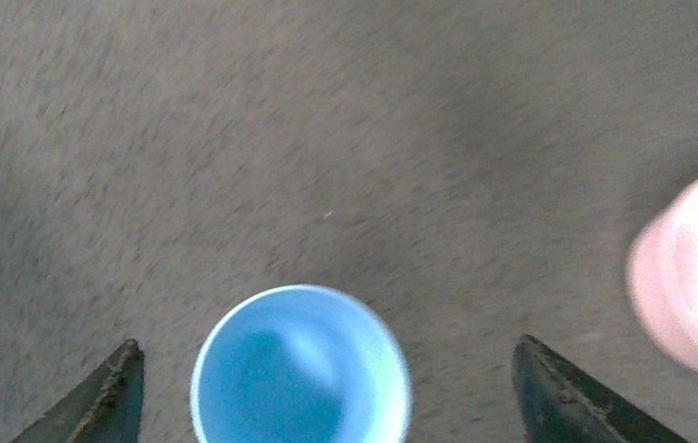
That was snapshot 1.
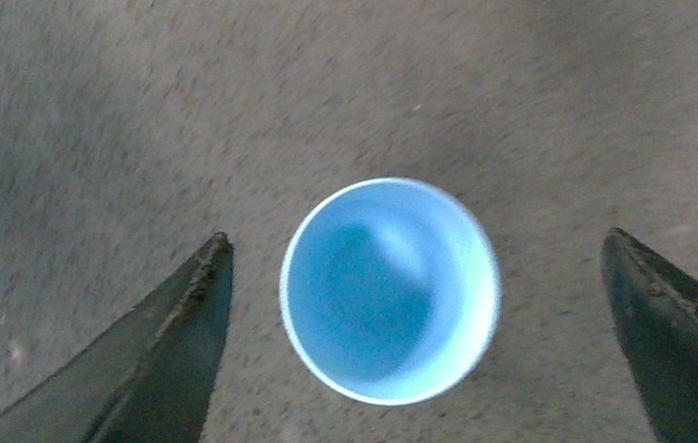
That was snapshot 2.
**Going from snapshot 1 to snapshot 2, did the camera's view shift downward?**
yes

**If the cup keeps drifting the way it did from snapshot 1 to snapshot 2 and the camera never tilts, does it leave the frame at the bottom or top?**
top

